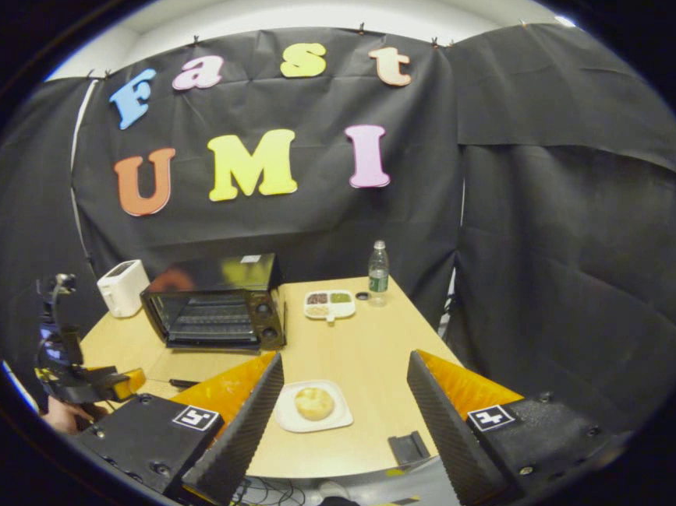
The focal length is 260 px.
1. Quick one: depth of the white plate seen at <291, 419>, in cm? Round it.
roughly 36 centimetres
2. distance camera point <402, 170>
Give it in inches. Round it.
roughly 39 inches
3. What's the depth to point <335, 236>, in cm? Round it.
roughly 102 centimetres
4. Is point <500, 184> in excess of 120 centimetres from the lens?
nope
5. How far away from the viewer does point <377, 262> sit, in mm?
roughly 712 millimetres
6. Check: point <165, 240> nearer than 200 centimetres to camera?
yep
